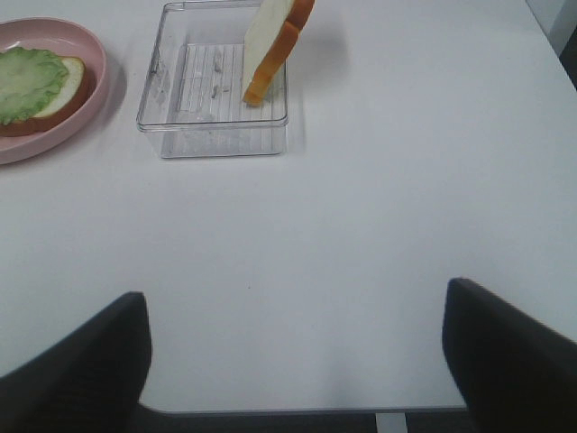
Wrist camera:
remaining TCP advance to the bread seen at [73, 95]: 362 millimeters.
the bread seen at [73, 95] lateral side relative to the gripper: Left.
